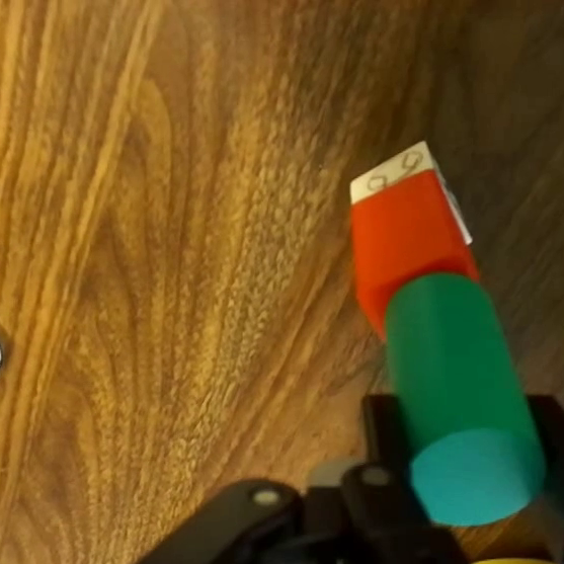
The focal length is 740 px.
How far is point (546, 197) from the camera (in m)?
0.271
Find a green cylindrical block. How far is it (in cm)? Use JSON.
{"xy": [472, 433], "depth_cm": 14.0}
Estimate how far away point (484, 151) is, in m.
0.261
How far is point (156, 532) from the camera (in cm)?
37.4
